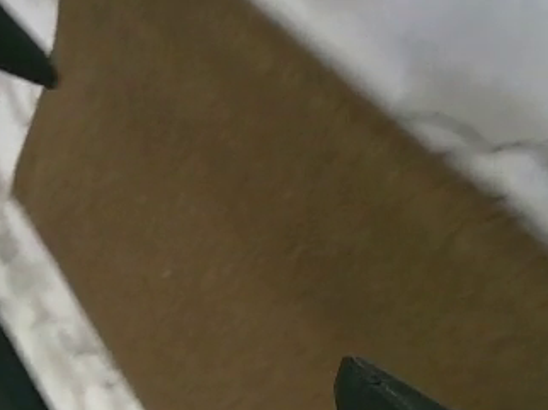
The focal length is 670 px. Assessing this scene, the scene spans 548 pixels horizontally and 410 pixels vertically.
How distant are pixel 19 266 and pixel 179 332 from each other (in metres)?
0.209

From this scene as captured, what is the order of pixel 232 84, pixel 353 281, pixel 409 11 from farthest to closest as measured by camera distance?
pixel 232 84
pixel 353 281
pixel 409 11

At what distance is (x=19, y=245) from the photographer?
50.7 centimetres

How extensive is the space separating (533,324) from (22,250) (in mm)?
389

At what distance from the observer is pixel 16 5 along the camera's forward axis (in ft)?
1.573

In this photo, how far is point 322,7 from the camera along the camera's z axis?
29.2cm

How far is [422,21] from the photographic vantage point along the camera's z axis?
261 mm

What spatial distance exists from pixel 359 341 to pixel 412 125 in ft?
0.294

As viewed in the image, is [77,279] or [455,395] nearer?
[455,395]

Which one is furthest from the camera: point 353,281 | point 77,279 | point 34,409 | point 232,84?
point 34,409

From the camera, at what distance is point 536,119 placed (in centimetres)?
23.5

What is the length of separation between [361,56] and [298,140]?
44 millimetres

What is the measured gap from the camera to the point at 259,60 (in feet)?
1.037

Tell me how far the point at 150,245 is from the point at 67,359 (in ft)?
0.480

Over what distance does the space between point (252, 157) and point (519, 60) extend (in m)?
0.125

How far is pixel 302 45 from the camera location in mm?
300

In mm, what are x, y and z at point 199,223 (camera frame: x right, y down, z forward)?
(-39, 10, 350)

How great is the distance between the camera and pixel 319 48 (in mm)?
294

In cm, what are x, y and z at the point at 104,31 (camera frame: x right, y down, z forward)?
(-10.1, -10.3, 40.0)

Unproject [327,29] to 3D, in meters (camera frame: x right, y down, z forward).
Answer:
(0.021, -0.071, 0.291)

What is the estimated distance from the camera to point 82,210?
0.430m

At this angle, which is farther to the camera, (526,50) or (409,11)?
(409,11)
